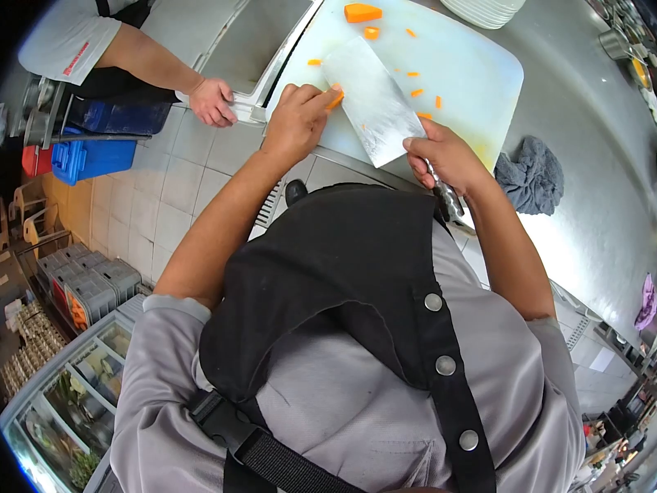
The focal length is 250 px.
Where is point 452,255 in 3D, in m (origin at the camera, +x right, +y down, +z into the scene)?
(0.127, 0.008, 0.239)

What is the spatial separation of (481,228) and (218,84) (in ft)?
2.119

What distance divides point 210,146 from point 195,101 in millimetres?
737

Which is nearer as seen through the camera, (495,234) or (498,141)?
(495,234)

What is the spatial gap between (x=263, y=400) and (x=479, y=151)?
1.461ft

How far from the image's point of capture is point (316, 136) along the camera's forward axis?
34.6 centimetres

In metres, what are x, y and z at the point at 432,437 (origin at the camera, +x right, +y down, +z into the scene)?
(0.058, 0.111, 0.107)

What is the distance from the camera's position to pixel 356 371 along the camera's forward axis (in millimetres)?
158

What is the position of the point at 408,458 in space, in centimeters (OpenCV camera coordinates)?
(4.3, 12.3, 10.2)

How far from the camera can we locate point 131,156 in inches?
45.01

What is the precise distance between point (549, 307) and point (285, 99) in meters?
0.479

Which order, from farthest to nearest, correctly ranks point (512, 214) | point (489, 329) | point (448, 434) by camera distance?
point (512, 214) → point (489, 329) → point (448, 434)

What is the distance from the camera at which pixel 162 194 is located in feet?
4.086

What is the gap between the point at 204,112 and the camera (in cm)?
53.4

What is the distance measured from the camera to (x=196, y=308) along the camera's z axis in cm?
24.4

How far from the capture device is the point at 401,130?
314 millimetres

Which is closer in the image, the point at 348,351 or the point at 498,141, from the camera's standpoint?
the point at 348,351

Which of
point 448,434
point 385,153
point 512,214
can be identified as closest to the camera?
point 448,434

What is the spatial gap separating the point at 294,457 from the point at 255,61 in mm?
1082

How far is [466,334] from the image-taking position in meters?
0.164

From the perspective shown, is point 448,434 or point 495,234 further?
point 495,234

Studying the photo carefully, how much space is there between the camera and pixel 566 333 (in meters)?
1.242

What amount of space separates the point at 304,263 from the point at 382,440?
147 mm
